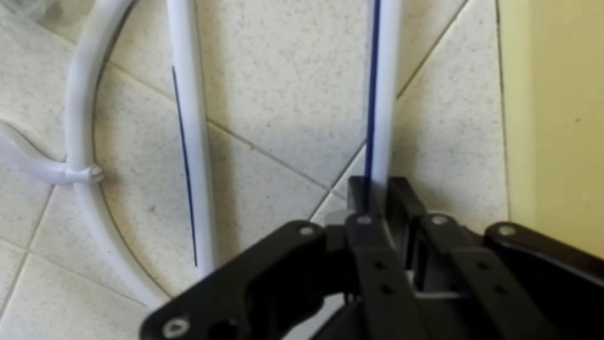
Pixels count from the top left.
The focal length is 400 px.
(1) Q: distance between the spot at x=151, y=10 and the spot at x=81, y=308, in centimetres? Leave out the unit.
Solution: 16.0
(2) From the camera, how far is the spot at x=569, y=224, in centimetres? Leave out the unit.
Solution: 18.2
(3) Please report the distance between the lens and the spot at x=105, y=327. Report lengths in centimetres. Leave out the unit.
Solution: 22.0
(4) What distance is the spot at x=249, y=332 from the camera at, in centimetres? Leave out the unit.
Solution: 8.8
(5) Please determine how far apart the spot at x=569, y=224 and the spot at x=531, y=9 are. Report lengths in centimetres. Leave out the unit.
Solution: 9.7
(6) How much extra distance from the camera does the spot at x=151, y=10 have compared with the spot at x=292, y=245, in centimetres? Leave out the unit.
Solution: 4.3
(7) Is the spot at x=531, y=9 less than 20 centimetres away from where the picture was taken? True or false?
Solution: true
